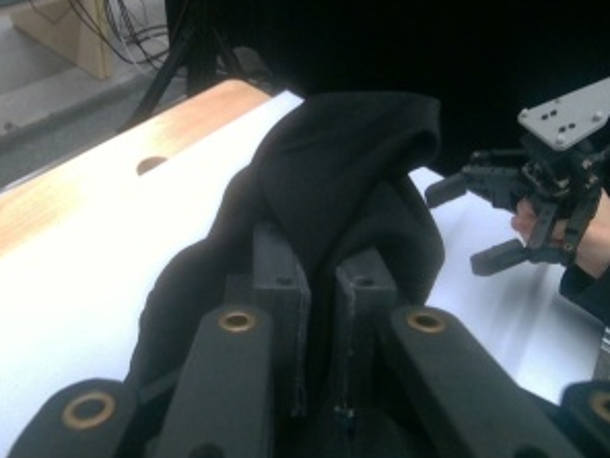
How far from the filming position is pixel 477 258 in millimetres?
374

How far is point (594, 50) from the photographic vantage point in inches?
36.57

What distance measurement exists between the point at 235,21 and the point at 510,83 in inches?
36.56

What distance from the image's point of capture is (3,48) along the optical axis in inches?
65.72

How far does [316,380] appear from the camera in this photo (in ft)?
0.296

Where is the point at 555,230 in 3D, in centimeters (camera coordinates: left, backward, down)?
(-20.4, -38.8, 0.1)

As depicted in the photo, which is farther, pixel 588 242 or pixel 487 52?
pixel 487 52

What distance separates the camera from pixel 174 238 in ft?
1.513

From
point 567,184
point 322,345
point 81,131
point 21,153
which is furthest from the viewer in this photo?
point 81,131

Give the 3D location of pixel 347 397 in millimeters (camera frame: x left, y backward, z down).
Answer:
(-8, -84, 31)

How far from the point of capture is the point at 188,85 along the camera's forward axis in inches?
64.63

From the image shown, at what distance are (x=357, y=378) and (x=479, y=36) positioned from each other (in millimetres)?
1138

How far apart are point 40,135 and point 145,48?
67.3cm

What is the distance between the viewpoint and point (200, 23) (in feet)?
4.762

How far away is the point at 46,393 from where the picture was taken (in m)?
0.334

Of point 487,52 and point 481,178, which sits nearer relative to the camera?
point 481,178

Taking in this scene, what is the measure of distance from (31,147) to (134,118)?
33.8 centimetres

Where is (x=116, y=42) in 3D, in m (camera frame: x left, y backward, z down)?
(0.722, -1.635, -0.715)

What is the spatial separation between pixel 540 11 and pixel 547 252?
2.637 ft

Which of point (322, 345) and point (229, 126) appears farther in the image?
point (229, 126)

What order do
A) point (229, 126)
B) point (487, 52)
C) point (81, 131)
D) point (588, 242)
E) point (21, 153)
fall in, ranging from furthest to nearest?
point (81, 131) → point (21, 153) → point (487, 52) → point (229, 126) → point (588, 242)

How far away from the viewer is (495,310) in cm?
48.8

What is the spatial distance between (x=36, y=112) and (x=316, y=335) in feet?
5.625
